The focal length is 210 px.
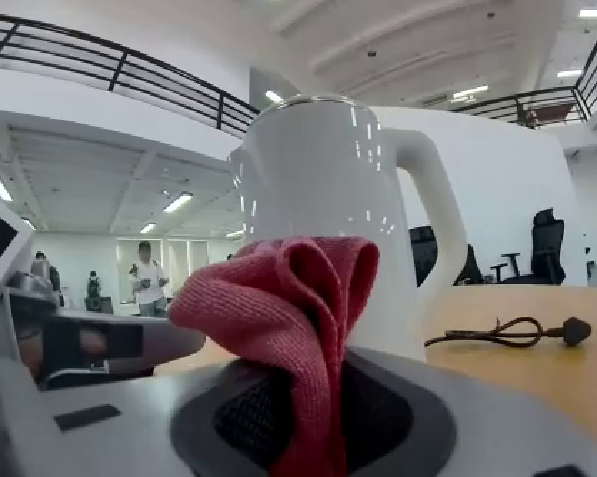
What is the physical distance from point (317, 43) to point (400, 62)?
7.691ft

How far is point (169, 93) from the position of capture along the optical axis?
99.99 inches

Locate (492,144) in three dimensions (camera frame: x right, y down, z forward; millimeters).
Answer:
(2537, -1260, 2093)

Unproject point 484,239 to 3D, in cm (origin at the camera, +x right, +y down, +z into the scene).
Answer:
(228.4, 0.9, 211.6)

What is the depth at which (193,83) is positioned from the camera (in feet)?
9.49

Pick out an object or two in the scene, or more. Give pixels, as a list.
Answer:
- cloth [287,293]
- handle [453,206]
- kettle [324,194]

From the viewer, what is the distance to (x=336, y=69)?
4975mm

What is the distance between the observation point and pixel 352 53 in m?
4.47

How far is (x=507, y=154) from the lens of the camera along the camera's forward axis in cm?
196.6

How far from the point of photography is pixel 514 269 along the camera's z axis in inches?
70.92

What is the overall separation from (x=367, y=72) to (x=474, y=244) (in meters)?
5.57

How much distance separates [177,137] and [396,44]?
5.67 meters

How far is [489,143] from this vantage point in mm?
2116

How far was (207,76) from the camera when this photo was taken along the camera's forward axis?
313.5cm
